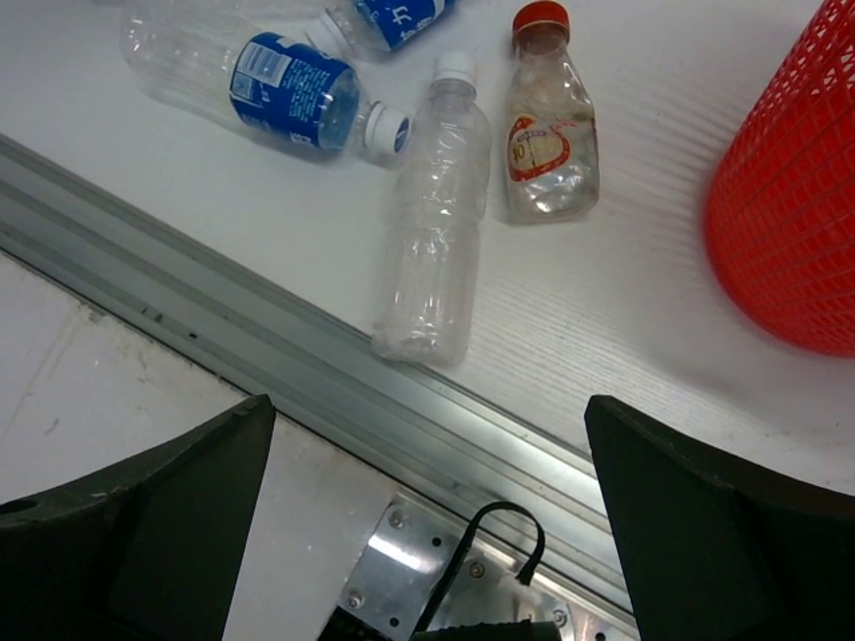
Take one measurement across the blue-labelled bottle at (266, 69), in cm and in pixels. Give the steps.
Physical size ~ 6.3 cm
Edge pixels: (245, 124), (280, 36)
Size in pixels = sqrt((280 - 245)**2 + (124 - 36)**2) = 95 px
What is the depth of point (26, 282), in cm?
40.3
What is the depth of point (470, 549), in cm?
33.6
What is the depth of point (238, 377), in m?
0.384
